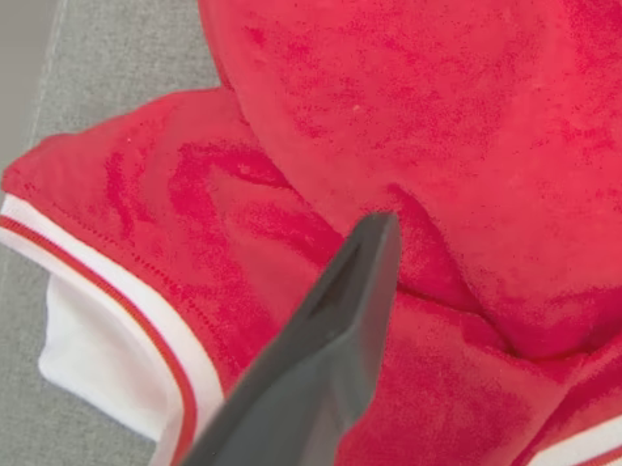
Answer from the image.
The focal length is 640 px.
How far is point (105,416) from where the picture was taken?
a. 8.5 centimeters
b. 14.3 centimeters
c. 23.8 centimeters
c. 23.8 centimeters
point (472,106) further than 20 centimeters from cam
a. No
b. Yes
a. No
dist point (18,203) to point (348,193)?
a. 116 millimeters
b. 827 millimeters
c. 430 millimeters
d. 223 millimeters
a. 116 millimeters
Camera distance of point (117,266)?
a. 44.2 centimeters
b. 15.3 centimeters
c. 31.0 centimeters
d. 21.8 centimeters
d. 21.8 centimeters
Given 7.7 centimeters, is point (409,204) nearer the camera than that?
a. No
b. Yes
a. No
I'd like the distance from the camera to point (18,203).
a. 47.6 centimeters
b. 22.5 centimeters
b. 22.5 centimeters
